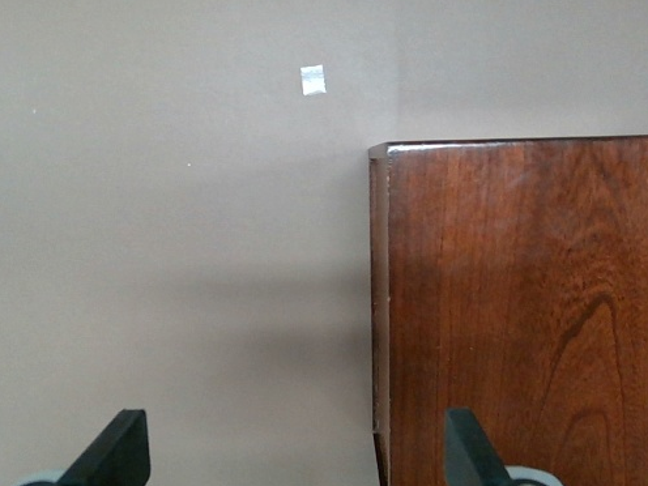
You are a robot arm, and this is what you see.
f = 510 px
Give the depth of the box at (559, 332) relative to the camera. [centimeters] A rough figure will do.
Roughly 37 centimeters from the viewpoint.

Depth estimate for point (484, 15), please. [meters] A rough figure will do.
I'd estimate 0.53 meters.

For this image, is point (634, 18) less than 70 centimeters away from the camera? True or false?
True

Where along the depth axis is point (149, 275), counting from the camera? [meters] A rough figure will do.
Roughly 0.58 meters from the viewpoint.

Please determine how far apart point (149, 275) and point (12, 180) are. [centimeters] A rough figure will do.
approx 19 centimeters

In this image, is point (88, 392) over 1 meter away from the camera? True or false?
False

